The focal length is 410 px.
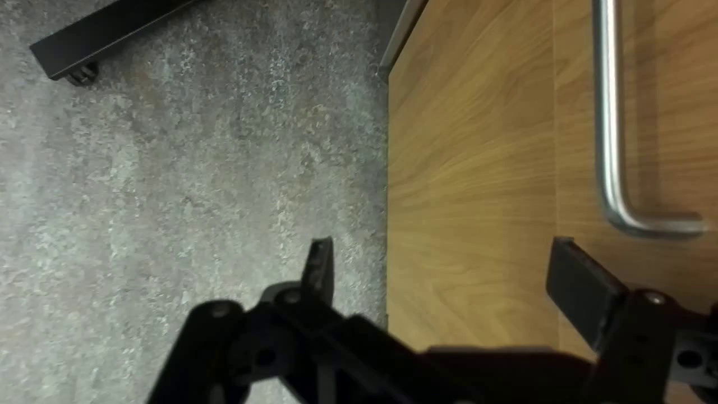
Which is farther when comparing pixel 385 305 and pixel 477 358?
pixel 385 305

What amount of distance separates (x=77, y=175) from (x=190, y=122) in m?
0.244

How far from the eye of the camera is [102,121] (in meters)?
0.838

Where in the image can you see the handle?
(611, 112)

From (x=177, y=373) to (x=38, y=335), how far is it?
0.958m

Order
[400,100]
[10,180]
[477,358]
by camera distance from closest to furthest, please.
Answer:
[477,358] → [400,100] → [10,180]

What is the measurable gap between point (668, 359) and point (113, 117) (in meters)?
0.969

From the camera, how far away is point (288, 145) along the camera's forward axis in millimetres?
875

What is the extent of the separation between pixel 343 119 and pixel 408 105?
0.816 feet

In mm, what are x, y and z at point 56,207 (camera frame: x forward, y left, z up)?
(821, 607, -9)

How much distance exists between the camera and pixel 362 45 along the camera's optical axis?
0.899 metres

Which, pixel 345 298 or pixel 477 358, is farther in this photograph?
pixel 345 298

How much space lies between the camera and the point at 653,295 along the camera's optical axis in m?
0.115

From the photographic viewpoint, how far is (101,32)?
0.792 metres

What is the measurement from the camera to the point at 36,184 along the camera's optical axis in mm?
818

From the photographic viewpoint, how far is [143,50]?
85.1cm

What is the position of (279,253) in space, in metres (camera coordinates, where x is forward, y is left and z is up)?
(0.863, 0.171, -0.107)

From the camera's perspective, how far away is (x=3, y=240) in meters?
0.806
